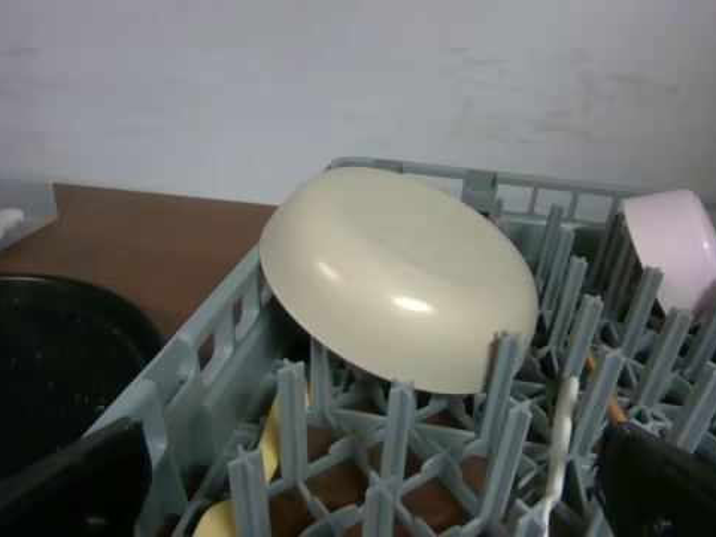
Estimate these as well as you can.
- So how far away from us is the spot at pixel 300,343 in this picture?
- 36 centimetres
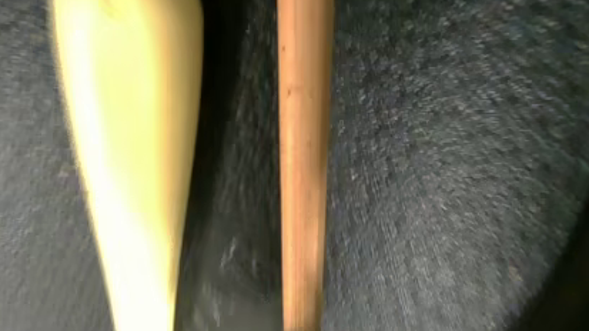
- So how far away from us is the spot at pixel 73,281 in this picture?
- 11 centimetres
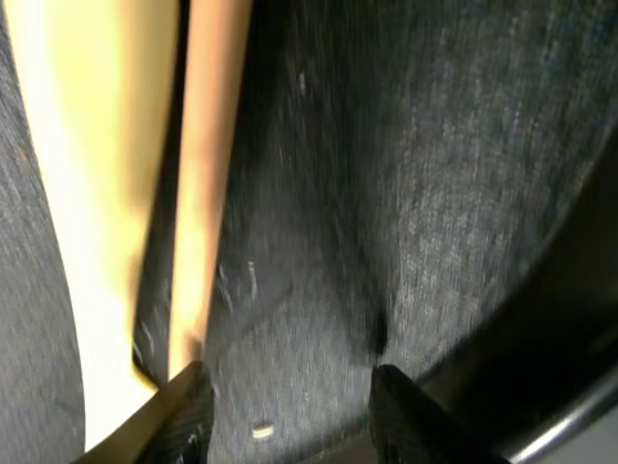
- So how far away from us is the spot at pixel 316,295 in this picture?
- 9 centimetres
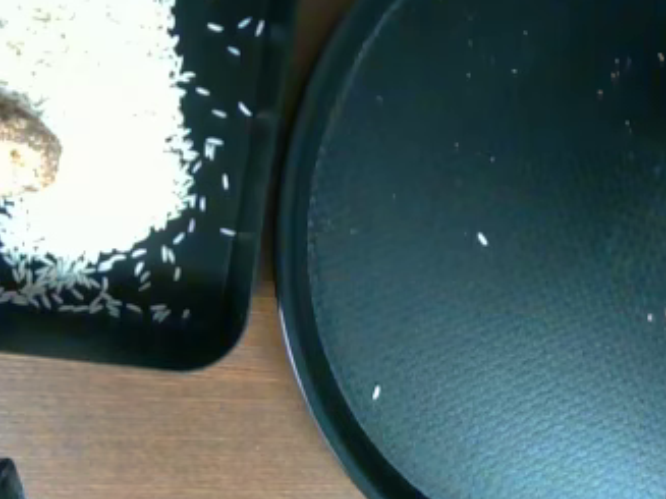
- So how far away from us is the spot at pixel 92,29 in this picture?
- 28 centimetres
